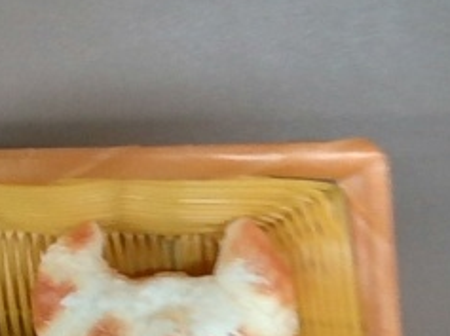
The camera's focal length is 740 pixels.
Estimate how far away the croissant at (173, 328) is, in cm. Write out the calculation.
True size ≈ 9.5 cm
Edges: (37, 332), (297, 326)
Size in the image = sqrt((297 - 37)^2 + (332 - 326)^2) = 260 px
Distance from the camera = focal length * true size / size in the image = 740 * 9.5 / 260 = 27.0 cm
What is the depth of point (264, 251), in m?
0.262
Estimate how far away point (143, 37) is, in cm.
29.2
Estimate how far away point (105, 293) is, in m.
0.270
